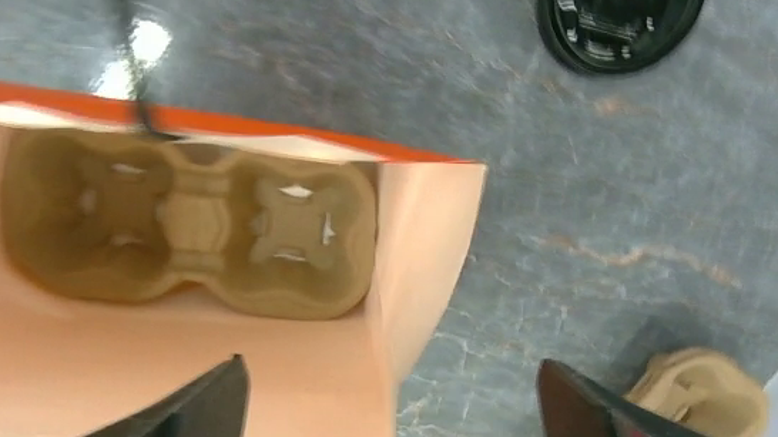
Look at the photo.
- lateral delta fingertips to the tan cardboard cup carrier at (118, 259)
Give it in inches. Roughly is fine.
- 7 in to the left.
